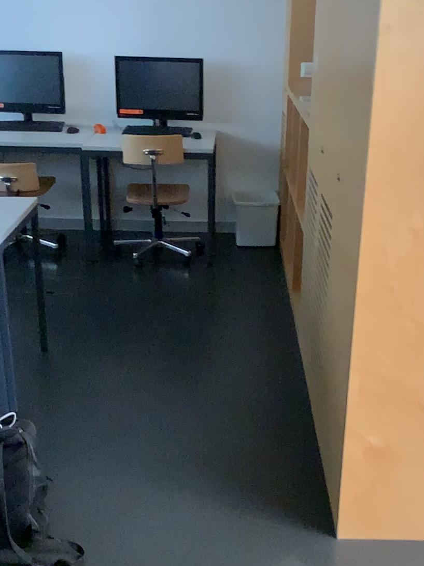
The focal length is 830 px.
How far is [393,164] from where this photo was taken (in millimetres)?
2186

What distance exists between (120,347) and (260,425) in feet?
3.30

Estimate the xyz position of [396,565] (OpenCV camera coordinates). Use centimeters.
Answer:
(56, 85, 242)

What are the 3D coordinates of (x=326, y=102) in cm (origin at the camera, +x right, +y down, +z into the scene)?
(44, -68, 318)

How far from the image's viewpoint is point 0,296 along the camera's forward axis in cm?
390

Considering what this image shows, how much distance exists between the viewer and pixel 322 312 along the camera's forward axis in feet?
10.2

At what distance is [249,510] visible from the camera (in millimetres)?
2704

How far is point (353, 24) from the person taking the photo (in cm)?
278

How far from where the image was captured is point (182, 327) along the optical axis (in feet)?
14.0

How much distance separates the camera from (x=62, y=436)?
3168 mm

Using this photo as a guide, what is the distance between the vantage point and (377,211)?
2229 mm

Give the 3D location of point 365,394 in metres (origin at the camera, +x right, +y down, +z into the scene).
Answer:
(0.45, 0.32, 2.38)

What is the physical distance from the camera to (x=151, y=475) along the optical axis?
9.53 feet
